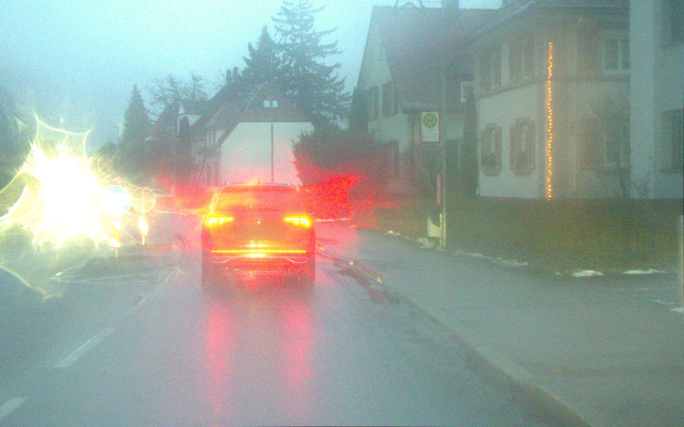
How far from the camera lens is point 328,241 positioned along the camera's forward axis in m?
18.5

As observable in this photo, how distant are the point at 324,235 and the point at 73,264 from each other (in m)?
6.91

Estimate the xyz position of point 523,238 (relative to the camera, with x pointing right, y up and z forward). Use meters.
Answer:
(3.29, -0.53, 21.88)

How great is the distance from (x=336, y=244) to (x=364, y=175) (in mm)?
34197

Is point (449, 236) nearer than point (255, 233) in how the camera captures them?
No

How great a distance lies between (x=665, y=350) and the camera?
35.5 feet

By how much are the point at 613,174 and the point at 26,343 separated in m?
27.0

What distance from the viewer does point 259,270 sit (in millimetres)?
18326

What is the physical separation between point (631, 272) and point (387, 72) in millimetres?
42212

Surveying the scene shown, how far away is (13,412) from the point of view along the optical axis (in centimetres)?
828

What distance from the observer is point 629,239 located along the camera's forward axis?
62.0ft

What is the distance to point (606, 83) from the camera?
3621 cm

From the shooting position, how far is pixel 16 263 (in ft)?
75.8

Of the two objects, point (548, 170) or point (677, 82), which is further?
point (548, 170)

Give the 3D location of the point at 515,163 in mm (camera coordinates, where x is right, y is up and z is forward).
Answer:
(5802, 1501, 40258)

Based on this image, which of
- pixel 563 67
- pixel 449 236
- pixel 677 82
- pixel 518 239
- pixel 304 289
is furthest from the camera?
pixel 563 67

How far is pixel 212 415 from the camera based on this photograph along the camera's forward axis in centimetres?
819

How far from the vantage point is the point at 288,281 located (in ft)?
60.3

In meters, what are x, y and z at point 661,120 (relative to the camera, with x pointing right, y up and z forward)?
(7.43, 2.05, 28.22)

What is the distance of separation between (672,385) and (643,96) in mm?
21097

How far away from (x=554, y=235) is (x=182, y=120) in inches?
311

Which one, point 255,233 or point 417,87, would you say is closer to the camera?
point 255,233

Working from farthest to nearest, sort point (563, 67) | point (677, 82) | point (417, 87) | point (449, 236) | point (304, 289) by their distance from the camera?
point (417, 87) > point (563, 67) > point (449, 236) > point (677, 82) > point (304, 289)
